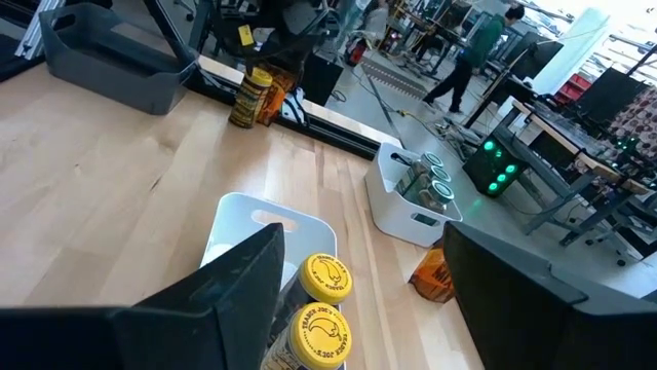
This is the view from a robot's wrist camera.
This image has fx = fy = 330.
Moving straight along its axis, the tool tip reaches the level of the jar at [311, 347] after 3 inches.
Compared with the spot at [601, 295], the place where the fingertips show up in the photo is higher.
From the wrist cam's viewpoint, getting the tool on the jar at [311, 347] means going down.
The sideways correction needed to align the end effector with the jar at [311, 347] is 1 inch left.
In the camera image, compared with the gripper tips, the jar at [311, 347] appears lower.
